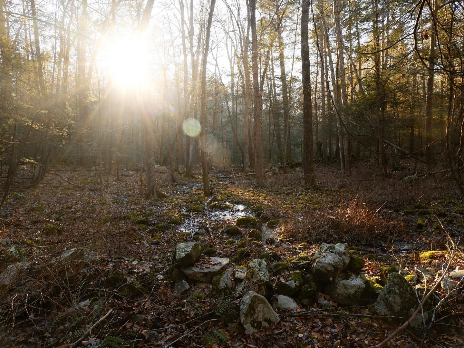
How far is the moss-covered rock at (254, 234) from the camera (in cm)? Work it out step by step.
Opposite edges: (248, 235), (261, 235)
Actual span ~ 32.5 cm
Apparent span = 261 - 248 = 13 px
Focal length ~ 230 px
Distance from the camera = focal length * actual span / apparent span = 230 * 32.5 / 13 = 575.0 cm
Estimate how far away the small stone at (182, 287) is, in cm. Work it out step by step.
Opposite edges: (175, 290), (188, 283)
Actual span ~ 23.8 cm
Apparent span = sqrt((188 - 175)**2 + (290 - 283)**2) = 15 px
Distance from the camera = focal length * actual span / apparent span = 230 * 23.8 / 15 = 364.9 cm
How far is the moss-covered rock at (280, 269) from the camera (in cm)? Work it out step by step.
Opposite edges: (271, 272), (288, 263)
Actual span ~ 33.0 cm
Apparent span = sqrt((288 - 271)**2 + (272 - 263)**2) = 19 px
Distance from the camera = focal length * actual span / apparent span = 230 * 33.0 / 19 = 399.5 cm
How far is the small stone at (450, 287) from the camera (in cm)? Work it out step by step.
Opposite edges: (441, 281), (458, 291)
Actual span ~ 24.7 cm
Apparent span = sqrt((458 - 441)**2 + (291 - 281)**2) = 20 px
Distance from the camera = focal length * actual span / apparent span = 230 * 24.7 / 20 = 284.1 cm
